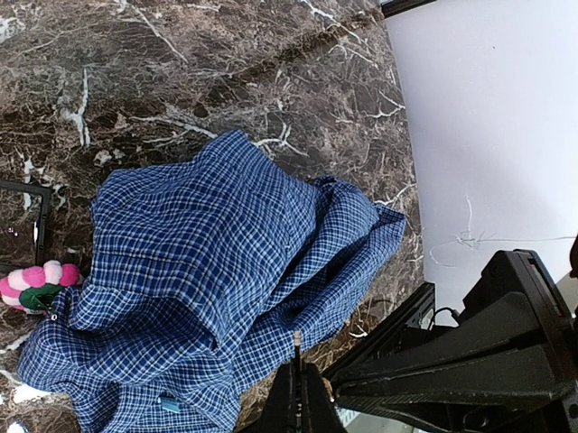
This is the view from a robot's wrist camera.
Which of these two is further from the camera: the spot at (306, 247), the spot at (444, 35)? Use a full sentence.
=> Of the spot at (306, 247) and the spot at (444, 35), the more remote from the camera is the spot at (444, 35).
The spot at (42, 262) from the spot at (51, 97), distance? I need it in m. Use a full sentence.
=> Measured point to point, the spot at (42, 262) and the spot at (51, 97) are 0.135 meters apart.
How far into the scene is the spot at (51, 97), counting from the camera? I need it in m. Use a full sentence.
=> The range from the camera to the spot at (51, 97) is 0.194 meters.
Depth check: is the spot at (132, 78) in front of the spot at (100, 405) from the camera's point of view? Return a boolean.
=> False
